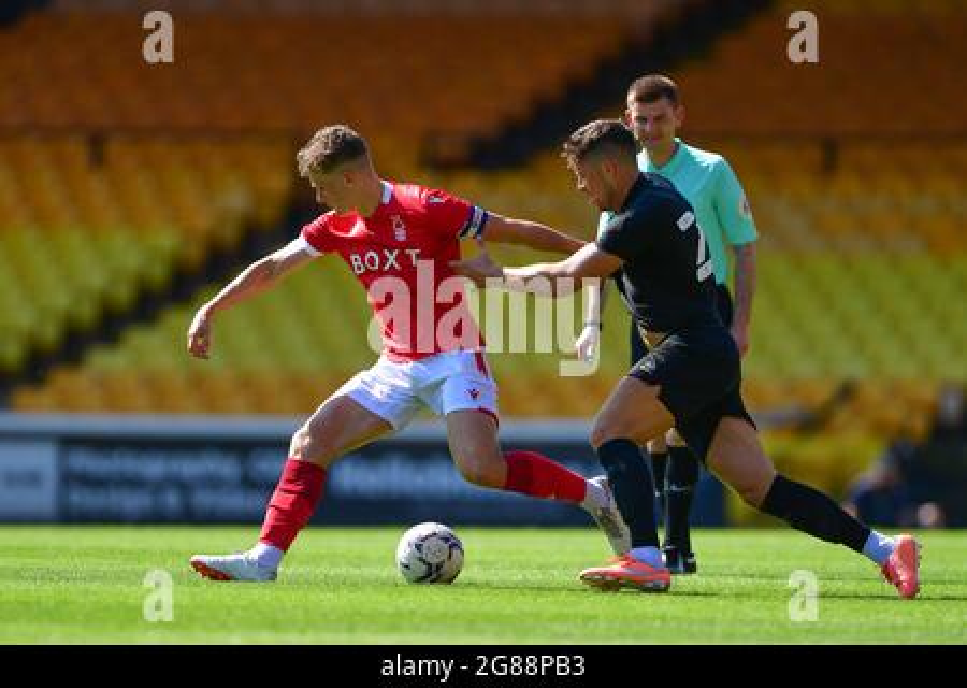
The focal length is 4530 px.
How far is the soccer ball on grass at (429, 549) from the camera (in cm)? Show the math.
Edge pixels: (395, 554), (465, 554)
Actual size ≈ 28.9 cm
Apparent size = 465 - 395 = 70 px
Distance = focal length · actual size / apparent size = 4530 · 28.9 / 70 = 1870.2 cm
